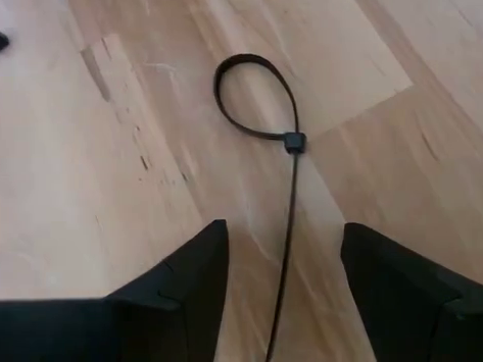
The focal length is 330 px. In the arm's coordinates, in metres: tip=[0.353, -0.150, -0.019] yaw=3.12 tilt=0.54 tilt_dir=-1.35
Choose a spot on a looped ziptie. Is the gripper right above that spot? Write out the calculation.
Looped ziptie: pixel (288, 143)
Spot straight below the gripper: (291, 239)
Gap right in the picture ≈ 0.000 m
Gap up in the picture ≈ 0.028 m
Picture right, in the arm's axes = (cos(yaw), sin(yaw)) = (cos(3.12), sin(3.12)) = (-1.000, 0.022)
Picture up, in the arm's axes = (-sin(yaw), cos(yaw)) = (-0.022, -1.000)
Move = gap right × picture right + gap up × picture up = 0.000 × (-1.000, 0.022) + 0.028 × (-0.022, -1.000) = (-0.001, -0.028) m
Target = tip + move = (0.353, -0.150) + (-0.001, -0.028) = (0.352, -0.178) m
Length of the move = √((-0.001)² + (-0.028)²) = 0.028 m
Lined up (within 0.02 m)? 0.028 ≥ 0.02, so no
